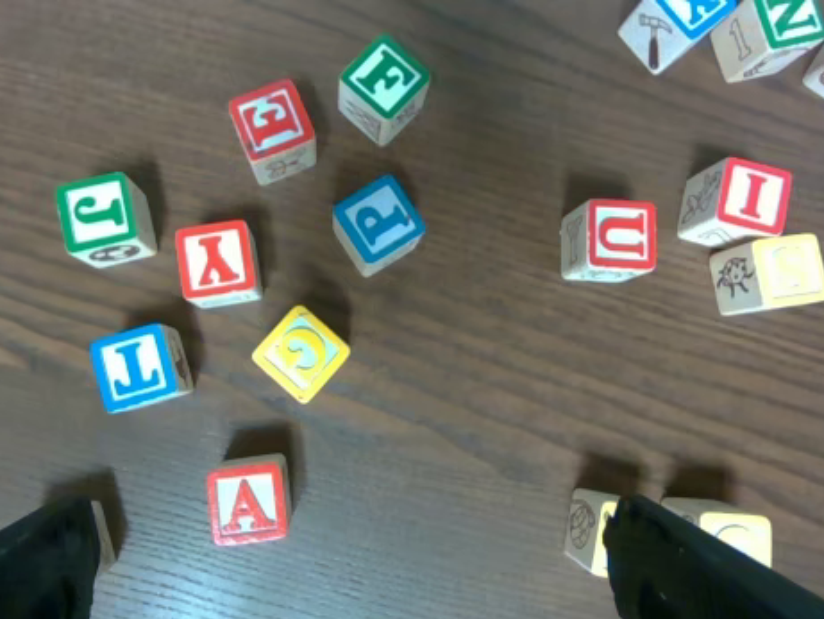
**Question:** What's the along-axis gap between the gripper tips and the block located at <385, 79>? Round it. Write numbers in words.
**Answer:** Eight inches.

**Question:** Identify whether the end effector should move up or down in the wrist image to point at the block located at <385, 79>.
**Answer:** Up.

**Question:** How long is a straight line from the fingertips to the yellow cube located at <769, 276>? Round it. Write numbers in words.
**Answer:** Ten inches.

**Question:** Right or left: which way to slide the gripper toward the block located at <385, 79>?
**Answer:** Right.

